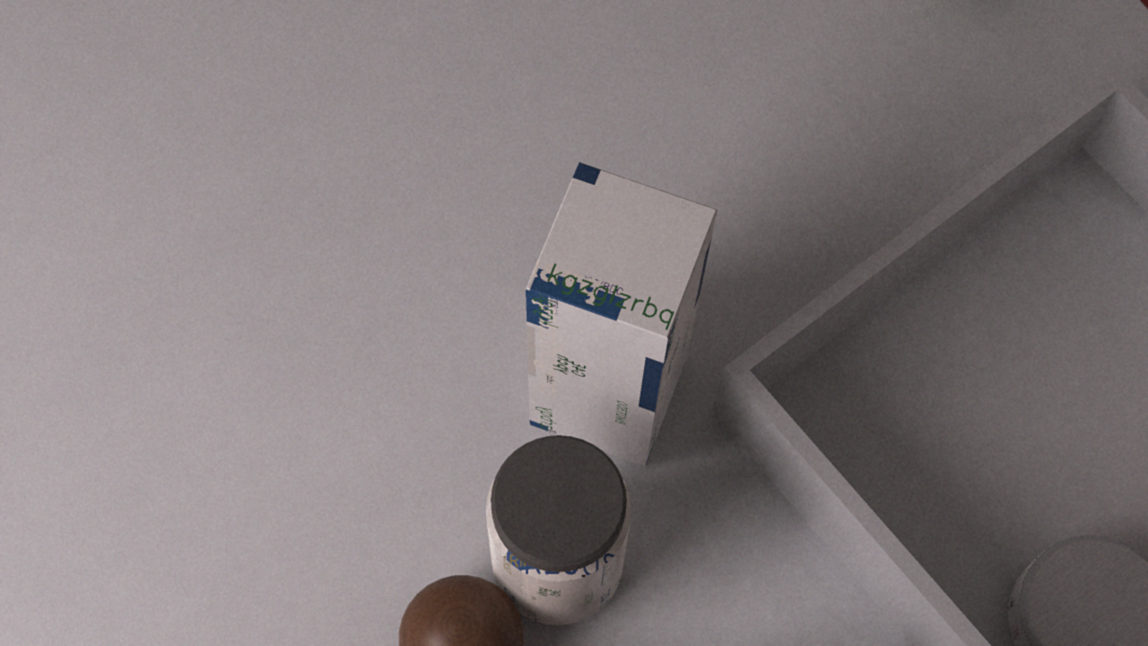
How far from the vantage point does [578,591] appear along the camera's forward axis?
898 mm

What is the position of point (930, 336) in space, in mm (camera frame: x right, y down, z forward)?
(211, 8, 1036)

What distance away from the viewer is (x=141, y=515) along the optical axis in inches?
39.08

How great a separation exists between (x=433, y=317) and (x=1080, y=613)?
401mm

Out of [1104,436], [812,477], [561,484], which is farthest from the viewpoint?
[1104,436]

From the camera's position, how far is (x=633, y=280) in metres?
0.827

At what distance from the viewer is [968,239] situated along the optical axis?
3.477 feet

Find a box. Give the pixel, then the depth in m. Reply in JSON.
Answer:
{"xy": [613, 310], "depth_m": 0.822}

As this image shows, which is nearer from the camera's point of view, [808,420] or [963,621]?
[963,621]

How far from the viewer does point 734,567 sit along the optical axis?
986mm

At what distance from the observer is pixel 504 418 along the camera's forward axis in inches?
40.03

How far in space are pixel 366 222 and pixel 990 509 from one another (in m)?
0.404

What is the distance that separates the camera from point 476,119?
1.089 meters

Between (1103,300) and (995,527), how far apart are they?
15.9cm

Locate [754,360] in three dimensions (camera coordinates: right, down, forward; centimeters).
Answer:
(9.8, 2.0, 95.2)

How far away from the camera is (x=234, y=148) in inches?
42.48

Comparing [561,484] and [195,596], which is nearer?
[561,484]

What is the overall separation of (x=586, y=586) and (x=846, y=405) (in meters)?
0.216
